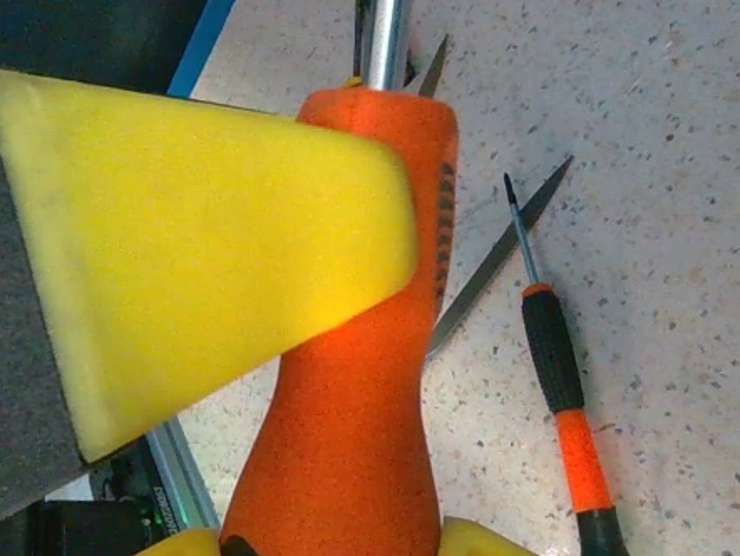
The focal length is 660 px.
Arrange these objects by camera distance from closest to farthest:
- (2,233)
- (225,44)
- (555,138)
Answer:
(2,233) → (555,138) → (225,44)

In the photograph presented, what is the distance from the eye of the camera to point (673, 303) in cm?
20.9

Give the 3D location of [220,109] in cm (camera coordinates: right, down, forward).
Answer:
(-1.4, -1.5, 6.1)

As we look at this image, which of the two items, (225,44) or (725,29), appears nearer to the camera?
(725,29)

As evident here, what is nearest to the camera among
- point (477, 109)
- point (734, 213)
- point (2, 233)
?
point (2, 233)

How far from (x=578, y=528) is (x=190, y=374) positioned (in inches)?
6.97

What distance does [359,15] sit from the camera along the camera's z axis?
363mm

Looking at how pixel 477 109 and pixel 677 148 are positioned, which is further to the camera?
pixel 477 109

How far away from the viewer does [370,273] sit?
71mm

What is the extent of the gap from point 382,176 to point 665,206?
0.575 ft

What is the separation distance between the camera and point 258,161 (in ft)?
0.203

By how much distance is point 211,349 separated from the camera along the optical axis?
0.196 ft

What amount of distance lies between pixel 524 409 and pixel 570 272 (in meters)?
0.051

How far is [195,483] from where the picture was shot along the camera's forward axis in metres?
0.379

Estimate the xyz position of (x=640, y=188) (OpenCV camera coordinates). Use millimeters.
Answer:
(89, -29, 226)

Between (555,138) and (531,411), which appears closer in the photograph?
(531,411)

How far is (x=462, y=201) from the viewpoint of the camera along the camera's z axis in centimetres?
28.0

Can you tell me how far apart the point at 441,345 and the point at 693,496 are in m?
0.107

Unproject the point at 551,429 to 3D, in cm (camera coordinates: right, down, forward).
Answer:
(6.2, 5.2, 22.7)

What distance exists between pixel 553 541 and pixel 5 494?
0.643ft

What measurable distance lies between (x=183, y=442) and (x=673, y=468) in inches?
11.50

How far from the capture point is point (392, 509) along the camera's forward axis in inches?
3.04

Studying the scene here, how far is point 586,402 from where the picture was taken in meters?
0.220
